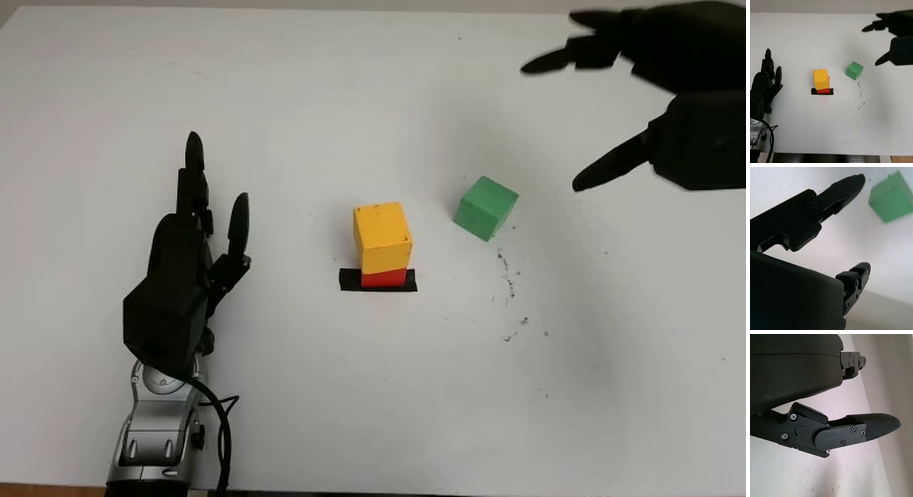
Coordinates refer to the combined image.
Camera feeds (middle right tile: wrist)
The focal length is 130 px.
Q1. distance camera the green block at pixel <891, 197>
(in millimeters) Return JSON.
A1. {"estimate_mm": 188}

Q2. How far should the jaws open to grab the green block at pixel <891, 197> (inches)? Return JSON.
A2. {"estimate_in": 2.6}

